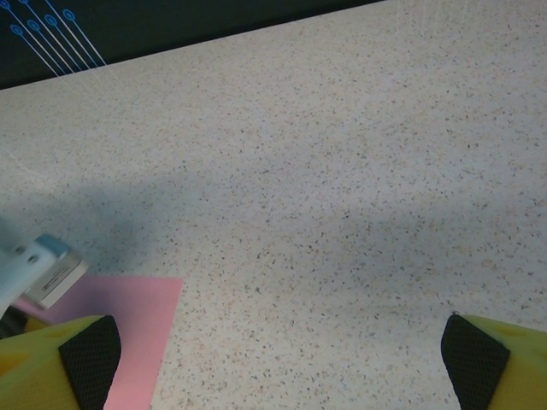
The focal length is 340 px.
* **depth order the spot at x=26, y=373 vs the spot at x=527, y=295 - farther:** The spot at x=527, y=295
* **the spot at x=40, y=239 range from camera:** 23.4 centimeters
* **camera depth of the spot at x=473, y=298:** 24.1 centimeters
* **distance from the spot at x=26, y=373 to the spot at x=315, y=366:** 21.5 centimeters
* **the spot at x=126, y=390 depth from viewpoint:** 27.3 centimeters
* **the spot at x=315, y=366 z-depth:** 24.5 centimeters
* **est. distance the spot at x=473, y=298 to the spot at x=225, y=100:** 35.7 centimeters
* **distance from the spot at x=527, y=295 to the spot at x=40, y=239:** 34.5 centimeters
